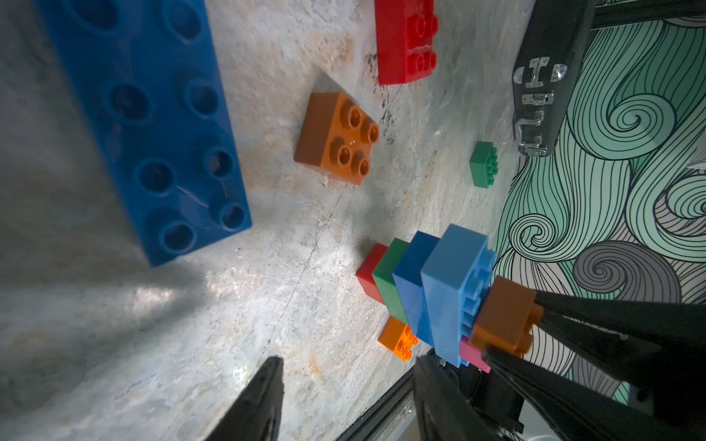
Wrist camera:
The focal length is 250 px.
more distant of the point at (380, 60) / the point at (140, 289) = the point at (380, 60)
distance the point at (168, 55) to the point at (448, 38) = 22.1 cm
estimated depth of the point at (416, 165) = 22.2 cm
